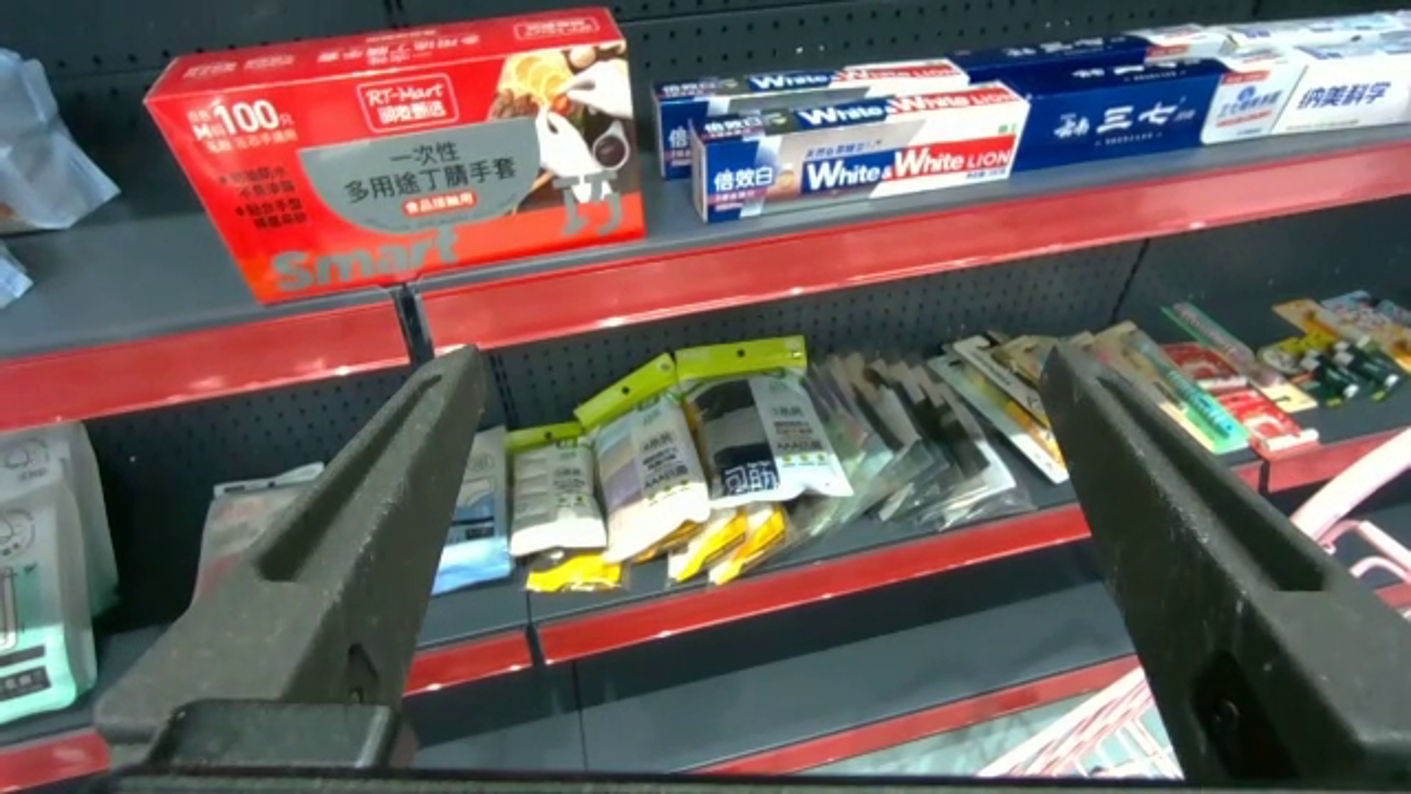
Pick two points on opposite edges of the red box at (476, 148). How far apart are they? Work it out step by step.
Actual size ~ 22.8 cm
Edges: (192, 183), (634, 129)
Size in pixels = sqrt((634 - 192)**2 + (183 - 129)**2) = 445 px
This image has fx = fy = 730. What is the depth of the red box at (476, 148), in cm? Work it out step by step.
Distance = focal length * actual size / size in pixels = 730 * 22.8 / 445 = 37.4 cm
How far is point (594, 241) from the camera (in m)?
0.45
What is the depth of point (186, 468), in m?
0.82
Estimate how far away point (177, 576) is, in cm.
80.3
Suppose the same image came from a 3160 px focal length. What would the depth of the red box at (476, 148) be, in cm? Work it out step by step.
Distance = focal length * actual size / size in pixels = 3160 * 22.8 / 445 = 161.9 cm
